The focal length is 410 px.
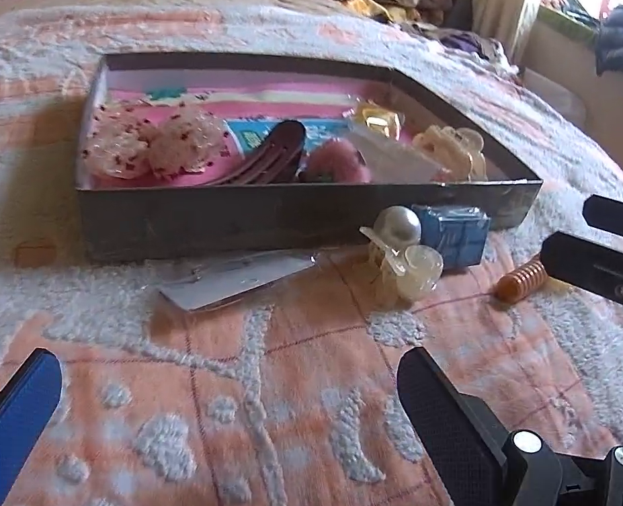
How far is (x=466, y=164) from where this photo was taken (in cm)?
27.8

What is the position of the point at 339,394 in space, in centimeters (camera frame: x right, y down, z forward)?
(1.2, 5.5, 15.6)

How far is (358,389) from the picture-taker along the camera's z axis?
0.16 metres

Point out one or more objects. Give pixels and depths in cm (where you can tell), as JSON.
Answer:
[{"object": "maroon clip", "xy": [268, 156], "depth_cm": 24.7}, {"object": "pearl flower clip", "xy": [402, 250], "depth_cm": 19.1}, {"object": "flat clear packet", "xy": [234, 280]}, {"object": "blue box", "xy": [456, 233], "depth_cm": 21.0}, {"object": "orange spiral hair tie", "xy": [521, 281]}, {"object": "shallow dark box tray", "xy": [295, 216], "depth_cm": 19.7}]

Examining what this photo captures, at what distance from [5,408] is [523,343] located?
0.757 ft

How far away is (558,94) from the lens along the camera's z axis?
1.43 metres

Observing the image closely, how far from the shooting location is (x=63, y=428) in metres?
0.11

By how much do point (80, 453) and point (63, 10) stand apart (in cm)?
69.0

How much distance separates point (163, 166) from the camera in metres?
0.20

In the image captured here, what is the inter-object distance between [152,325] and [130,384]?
0.095ft

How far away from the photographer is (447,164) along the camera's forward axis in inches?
11.41

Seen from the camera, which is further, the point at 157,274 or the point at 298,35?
the point at 298,35

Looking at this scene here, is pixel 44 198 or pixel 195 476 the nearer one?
pixel 195 476

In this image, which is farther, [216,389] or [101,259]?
[101,259]

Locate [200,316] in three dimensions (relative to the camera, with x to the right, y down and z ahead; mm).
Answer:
(-46, 27, 167)

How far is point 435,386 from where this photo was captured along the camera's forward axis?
0.317 ft

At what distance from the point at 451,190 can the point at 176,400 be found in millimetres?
179

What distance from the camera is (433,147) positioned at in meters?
0.30
